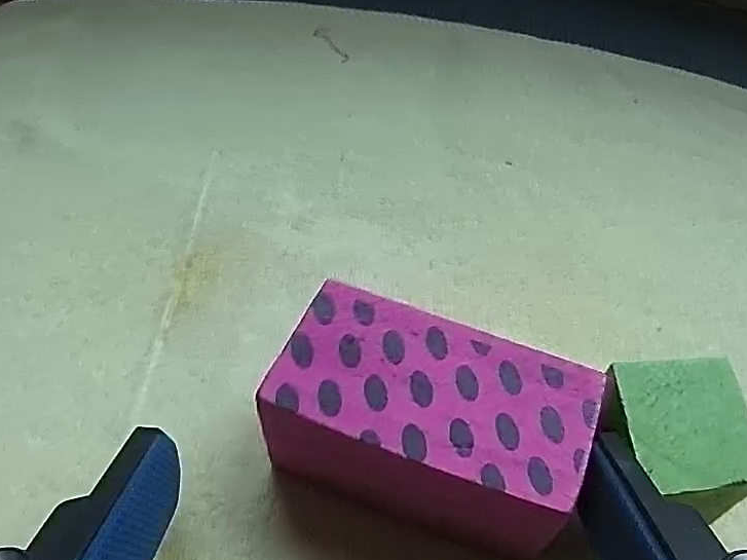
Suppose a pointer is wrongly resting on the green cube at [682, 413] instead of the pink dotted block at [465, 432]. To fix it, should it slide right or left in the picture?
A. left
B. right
A
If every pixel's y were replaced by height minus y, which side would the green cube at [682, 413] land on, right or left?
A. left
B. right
B
